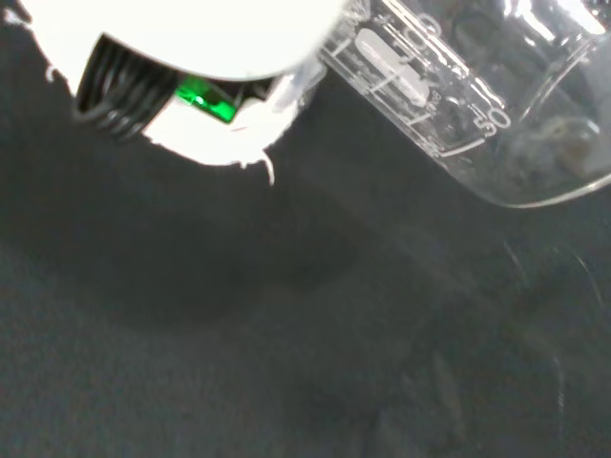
- Where along the depth axis is the spot at (240, 363), counting from the camera? No need to be exact. Spell it out.
- two hundred seventy-five millimetres
- Could you tell me how far apart the spot at (240, 363) and the spot at pixel (344, 151) really are? No need to be exact. Spell it out.
- one hundred sixteen millimetres
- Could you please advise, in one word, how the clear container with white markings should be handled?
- Gently
- distance from camera to the spot at pixel (99, 341)? No need to be exact. Spell it out.
- two hundred seventy-one millimetres
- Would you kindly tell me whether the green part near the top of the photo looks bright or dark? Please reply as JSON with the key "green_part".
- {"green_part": "bright"}
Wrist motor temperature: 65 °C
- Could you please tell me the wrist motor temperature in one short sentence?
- The wrist motor temperature is 65 °C.
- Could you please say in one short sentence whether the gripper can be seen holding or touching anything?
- No grip or contact can be clearly made out in this photo.
